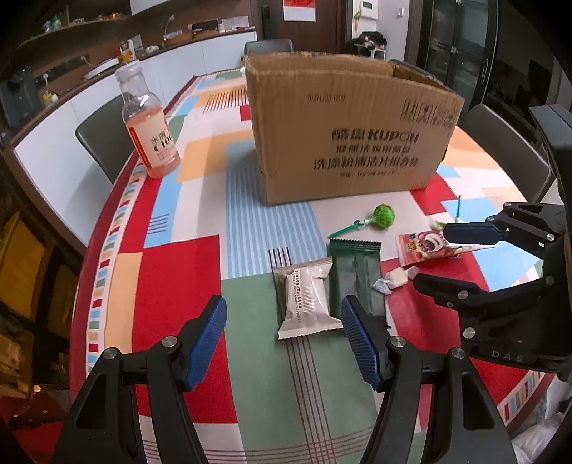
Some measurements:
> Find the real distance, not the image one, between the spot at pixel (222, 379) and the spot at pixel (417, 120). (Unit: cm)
30.6 cm
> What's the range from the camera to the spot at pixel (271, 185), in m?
0.224 m
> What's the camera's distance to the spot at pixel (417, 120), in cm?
16.9 cm
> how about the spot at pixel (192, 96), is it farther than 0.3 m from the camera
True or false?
true
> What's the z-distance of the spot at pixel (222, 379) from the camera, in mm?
151 mm
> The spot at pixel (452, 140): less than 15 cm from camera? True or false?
false
